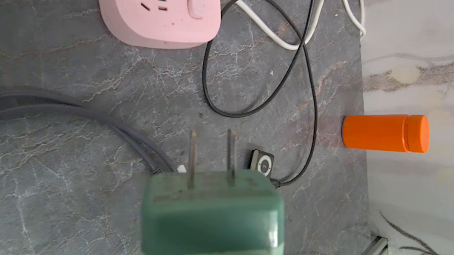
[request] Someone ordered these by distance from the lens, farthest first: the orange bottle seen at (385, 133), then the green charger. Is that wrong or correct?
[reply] Correct.
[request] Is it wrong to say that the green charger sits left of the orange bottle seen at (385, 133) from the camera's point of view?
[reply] No.
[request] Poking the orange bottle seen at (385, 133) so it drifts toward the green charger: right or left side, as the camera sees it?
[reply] Right.
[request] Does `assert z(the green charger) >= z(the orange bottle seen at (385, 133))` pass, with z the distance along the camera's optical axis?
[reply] No.
